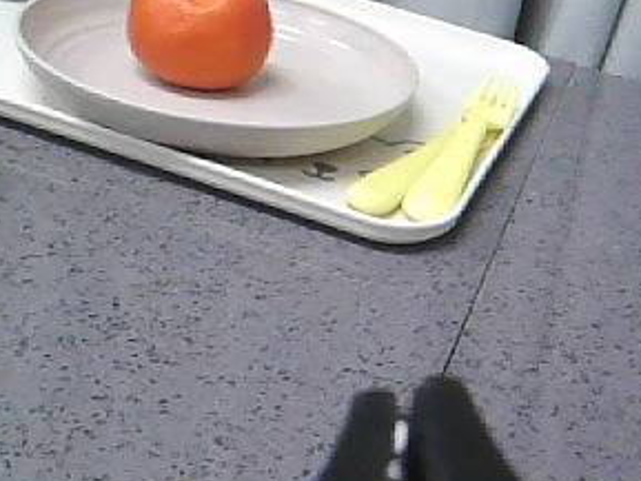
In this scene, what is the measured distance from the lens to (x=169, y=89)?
1.824 ft

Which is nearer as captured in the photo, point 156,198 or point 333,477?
point 333,477

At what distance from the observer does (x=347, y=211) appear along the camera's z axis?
45.1cm

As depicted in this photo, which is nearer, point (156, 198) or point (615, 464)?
point (615, 464)

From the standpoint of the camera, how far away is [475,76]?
2.110 ft

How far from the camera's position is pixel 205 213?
46.3 centimetres

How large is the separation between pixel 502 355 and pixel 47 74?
0.233 m

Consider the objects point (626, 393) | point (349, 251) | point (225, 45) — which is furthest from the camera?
point (225, 45)

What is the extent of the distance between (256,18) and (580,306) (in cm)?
21.4

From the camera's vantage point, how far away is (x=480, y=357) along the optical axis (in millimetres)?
402

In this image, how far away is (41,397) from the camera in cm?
35.2

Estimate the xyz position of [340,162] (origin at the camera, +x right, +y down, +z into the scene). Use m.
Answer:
(0.009, -0.037, 0.517)

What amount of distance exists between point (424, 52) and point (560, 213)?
0.190 metres

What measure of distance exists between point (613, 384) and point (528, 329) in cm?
4.0

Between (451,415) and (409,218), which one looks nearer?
(451,415)

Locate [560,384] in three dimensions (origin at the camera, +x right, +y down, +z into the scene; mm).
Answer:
(87, 52, 397)

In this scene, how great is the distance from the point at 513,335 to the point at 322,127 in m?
0.129

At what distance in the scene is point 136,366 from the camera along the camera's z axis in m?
0.370

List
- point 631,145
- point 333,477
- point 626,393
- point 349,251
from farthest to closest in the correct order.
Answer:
point 631,145, point 349,251, point 626,393, point 333,477

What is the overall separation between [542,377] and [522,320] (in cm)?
3.6

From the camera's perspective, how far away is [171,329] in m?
0.390

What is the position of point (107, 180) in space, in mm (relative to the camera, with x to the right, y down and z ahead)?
(-91, -26, 475)

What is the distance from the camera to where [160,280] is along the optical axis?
415 millimetres
